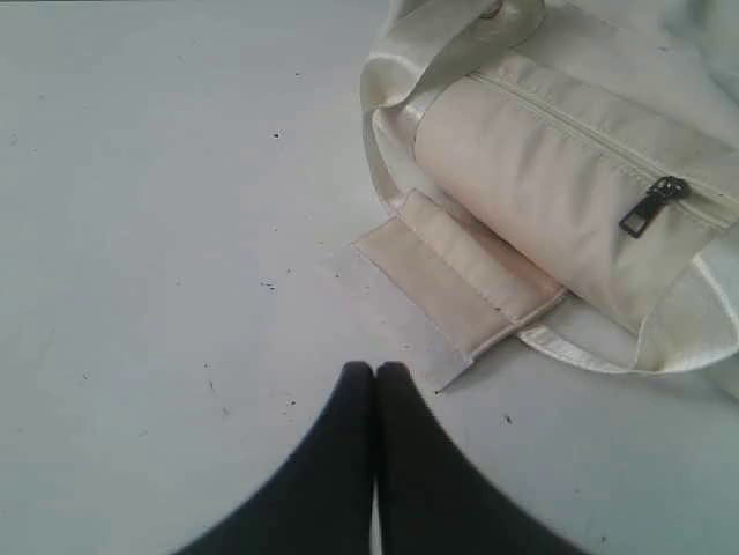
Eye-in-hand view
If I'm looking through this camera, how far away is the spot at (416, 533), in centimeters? It's about 6.3 centimeters away.
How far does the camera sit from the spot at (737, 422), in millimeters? Estimated at 253 millimeters.
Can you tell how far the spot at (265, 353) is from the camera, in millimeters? 279 millimeters.
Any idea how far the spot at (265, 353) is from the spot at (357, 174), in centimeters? It's about 15.9 centimeters.
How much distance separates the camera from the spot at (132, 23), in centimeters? The camera is 56.7 centimeters from the spot at (132, 23).
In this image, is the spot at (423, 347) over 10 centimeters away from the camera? Yep.
